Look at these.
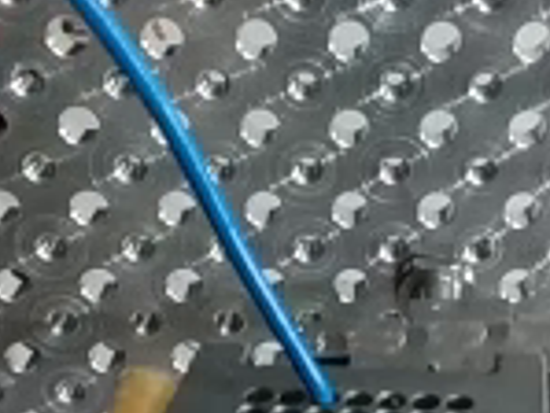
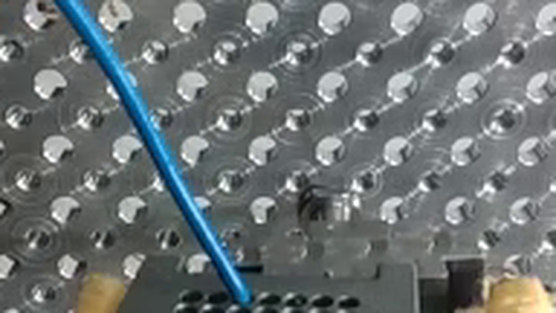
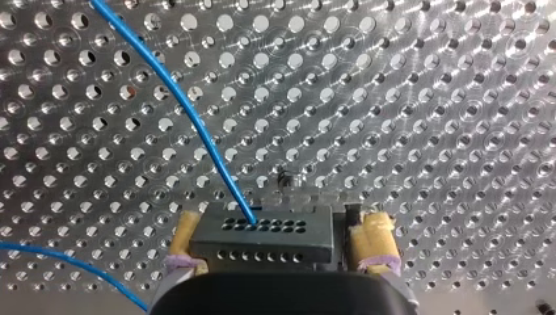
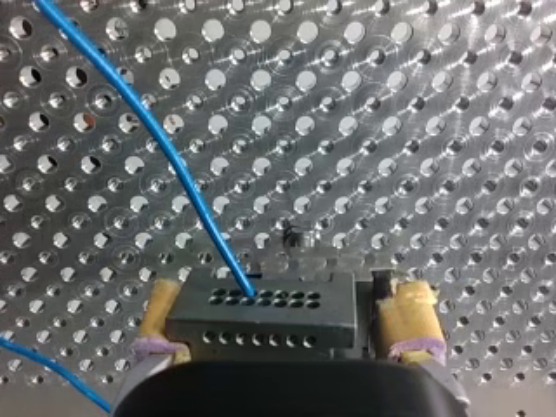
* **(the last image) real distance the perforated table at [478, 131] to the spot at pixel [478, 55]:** 3.5 cm.
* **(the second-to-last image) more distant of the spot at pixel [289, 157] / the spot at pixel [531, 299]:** The spot at pixel [531, 299].
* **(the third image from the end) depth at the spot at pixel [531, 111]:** 25.5 cm.
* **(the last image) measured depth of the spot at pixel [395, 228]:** 26.6 cm.
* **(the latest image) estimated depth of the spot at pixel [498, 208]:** 26.3 cm.
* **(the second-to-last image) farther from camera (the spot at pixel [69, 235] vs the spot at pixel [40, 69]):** The spot at pixel [69, 235].
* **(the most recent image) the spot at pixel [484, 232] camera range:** 26.8 cm.
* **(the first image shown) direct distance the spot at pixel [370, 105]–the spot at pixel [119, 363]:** 9.2 cm.
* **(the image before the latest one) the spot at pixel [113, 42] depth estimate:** 22.6 cm.
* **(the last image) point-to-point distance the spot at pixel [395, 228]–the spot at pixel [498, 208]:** 5.2 cm.
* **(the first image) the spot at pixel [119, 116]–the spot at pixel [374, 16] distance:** 6.1 cm.
